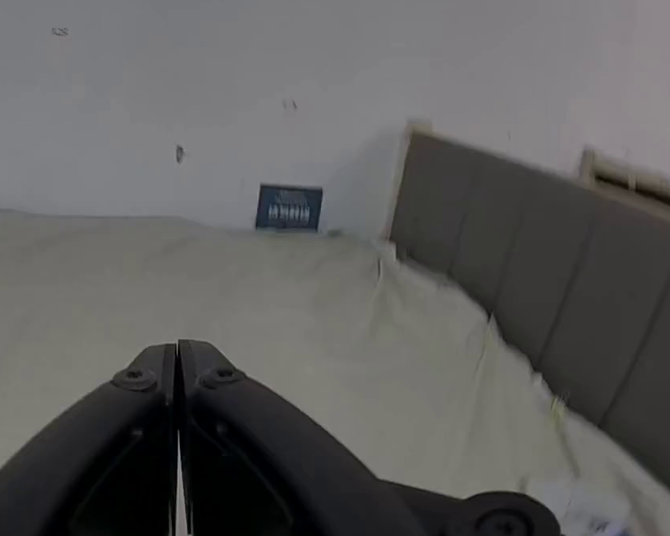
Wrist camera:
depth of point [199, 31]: 38 inches.
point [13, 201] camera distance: 38 inches.
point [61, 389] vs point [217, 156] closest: Point [61, 389].
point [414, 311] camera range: 33 inches.
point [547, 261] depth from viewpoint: 27 inches.
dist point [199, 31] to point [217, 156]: 13 inches.
